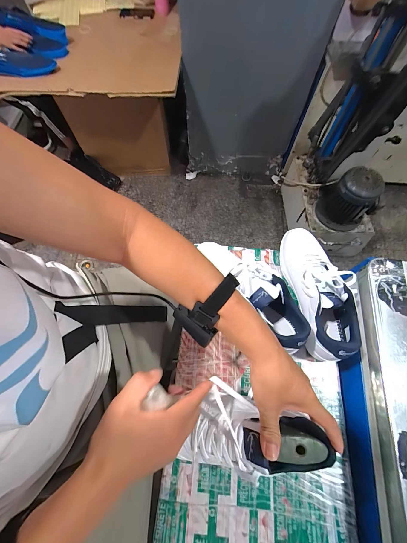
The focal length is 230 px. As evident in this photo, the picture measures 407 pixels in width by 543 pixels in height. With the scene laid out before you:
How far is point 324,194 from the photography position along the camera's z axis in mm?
1140

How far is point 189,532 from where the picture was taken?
0.364 m

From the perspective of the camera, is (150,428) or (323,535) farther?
(323,535)

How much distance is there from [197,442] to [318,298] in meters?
0.303

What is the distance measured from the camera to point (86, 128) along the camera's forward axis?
1.339m

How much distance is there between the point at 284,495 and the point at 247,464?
15.0cm

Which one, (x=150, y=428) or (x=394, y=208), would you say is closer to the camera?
(x=150, y=428)

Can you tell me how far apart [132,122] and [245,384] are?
1319mm

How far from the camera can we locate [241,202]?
148.0 centimetres

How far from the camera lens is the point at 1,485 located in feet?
0.918

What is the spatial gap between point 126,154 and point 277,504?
5.379 feet

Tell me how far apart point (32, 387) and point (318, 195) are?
129.6 centimetres

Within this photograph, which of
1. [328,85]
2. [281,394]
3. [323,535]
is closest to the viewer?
[281,394]

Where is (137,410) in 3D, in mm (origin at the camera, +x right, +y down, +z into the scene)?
(-74, 156, 262)

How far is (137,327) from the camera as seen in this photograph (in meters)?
0.472

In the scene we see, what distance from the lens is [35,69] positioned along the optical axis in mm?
1052

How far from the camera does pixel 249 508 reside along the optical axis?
376 millimetres

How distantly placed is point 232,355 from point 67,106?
1526 mm

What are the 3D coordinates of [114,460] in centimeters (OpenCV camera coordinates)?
(-9.3, 19.6, 24.2)

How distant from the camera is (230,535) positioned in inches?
14.33

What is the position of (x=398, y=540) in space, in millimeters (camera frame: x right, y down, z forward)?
(271, 375, 325)

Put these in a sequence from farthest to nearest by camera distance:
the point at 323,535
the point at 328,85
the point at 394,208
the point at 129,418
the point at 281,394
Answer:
the point at 394,208 → the point at 328,85 → the point at 323,535 → the point at 281,394 → the point at 129,418
